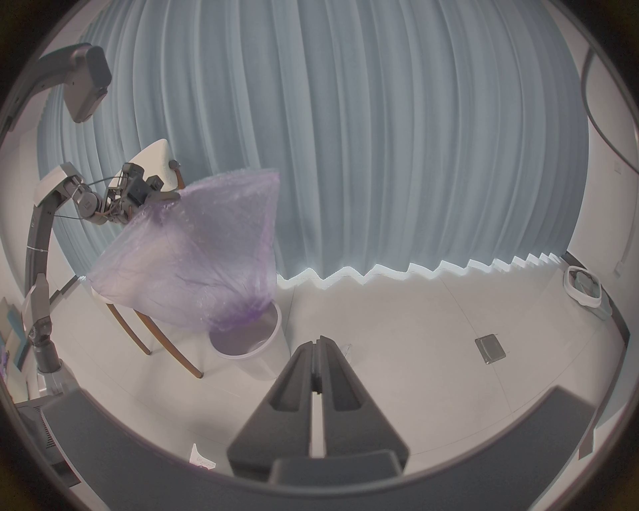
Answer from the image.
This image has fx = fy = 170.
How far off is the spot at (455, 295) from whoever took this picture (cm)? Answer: about 73.0 centimetres
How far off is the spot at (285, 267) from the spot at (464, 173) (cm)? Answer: about 99.0 centimetres
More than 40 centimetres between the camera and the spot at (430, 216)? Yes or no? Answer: yes
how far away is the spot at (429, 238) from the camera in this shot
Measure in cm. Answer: about 77.7 centimetres
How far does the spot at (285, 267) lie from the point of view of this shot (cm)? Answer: about 92.2 centimetres
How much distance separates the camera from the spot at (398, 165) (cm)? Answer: about 60.0 centimetres
